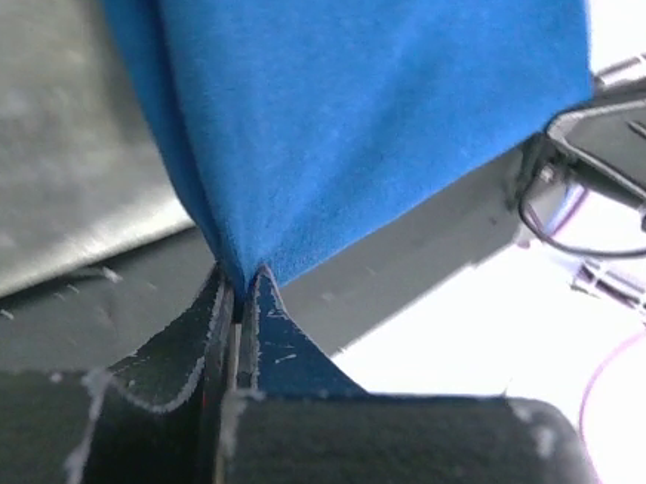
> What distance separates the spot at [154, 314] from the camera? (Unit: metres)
0.201
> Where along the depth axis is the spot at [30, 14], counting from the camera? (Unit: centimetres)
12.2
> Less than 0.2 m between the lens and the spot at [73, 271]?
yes
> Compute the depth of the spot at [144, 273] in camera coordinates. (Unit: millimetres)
189
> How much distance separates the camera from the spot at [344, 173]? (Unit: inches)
7.3
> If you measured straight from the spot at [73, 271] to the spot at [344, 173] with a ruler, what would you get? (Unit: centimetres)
8.9
